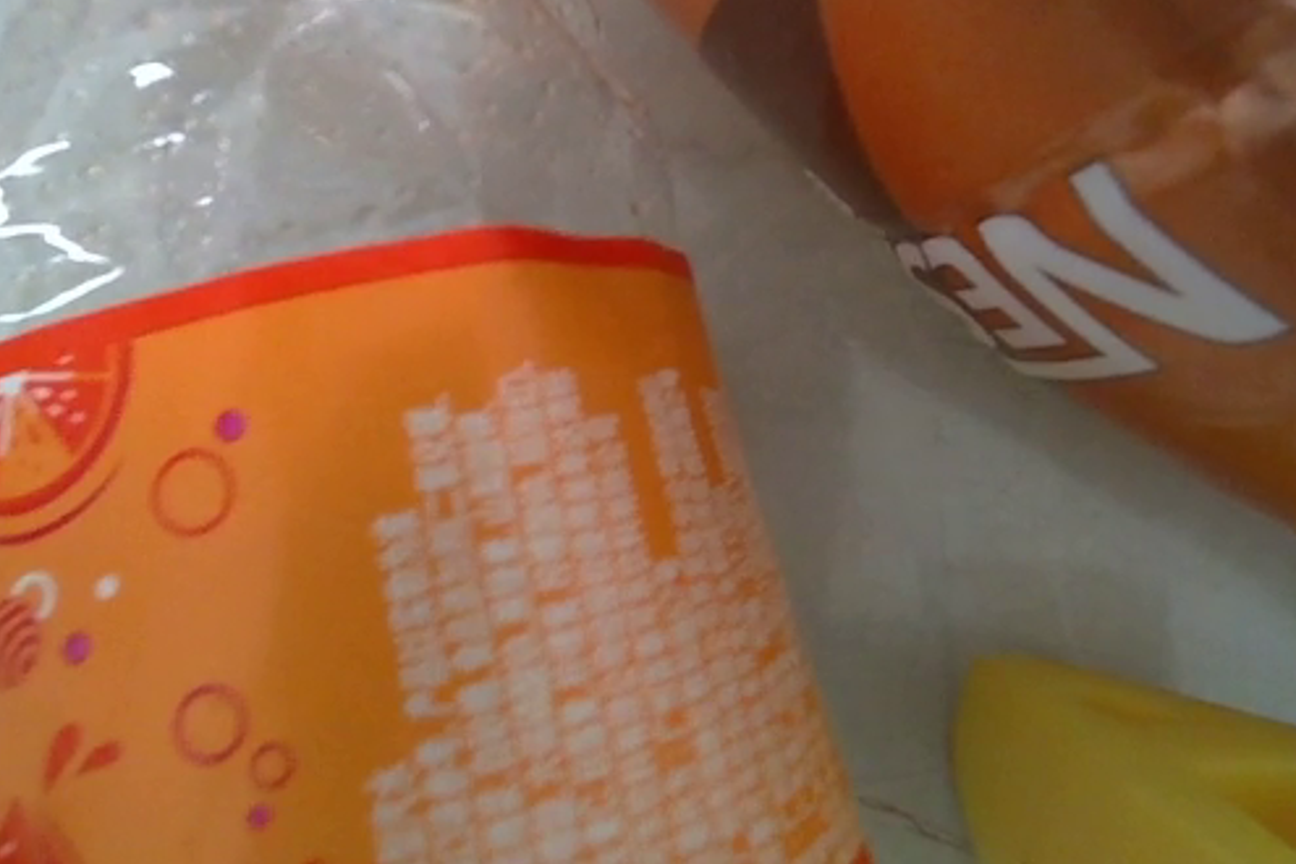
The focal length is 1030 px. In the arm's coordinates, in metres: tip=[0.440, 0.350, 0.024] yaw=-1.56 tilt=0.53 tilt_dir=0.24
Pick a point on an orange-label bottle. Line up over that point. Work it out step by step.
Orange-label bottle: at (333, 593)
Spot straight below the gripper: (537, 692)
Offset right in the picture: about -0.003 m
Offset up in the picture: about 0.020 m
Picture right, in the arm's axes = (cos(yaw), sin(yaw)) = (cos(-1.56), sin(-1.56)) = (0.011, -1.000)
Picture up, in the arm's axes = (-sin(yaw), cos(yaw)) = (1.000, 0.011)
Move = offset right * picture right + offset up * picture up = -0.003 * (0.011, -1.000) + 0.020 * (1.000, 0.011) = (0.020, 0.003) m
Target = tip + move = (0.440, 0.350) + (0.020, 0.003) = (0.460, 0.353) m
Length of the move = sqrt(0.020^2 + 0.003^2) = 0.02022 m
Lined up before the move (within 0.02 m)? 0.02022 >= 0.02, so no
